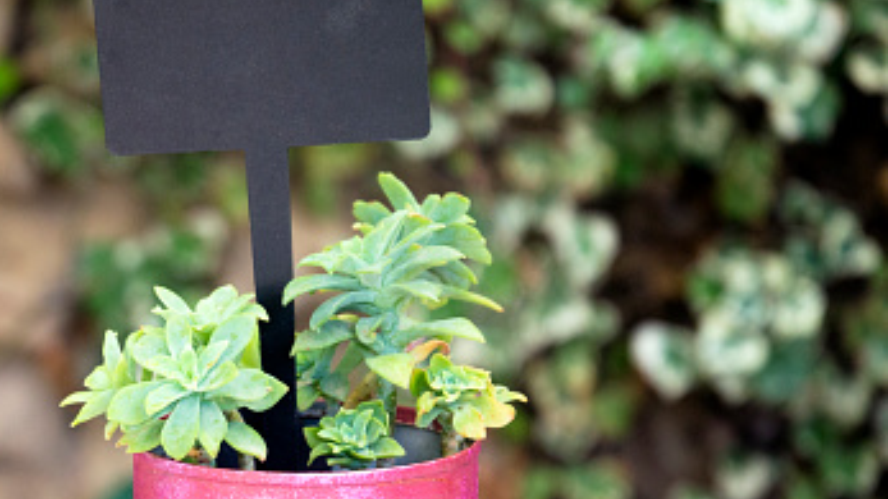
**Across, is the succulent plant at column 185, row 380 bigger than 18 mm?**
yes

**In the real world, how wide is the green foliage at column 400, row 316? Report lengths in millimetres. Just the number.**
45

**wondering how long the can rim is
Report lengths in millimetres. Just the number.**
73

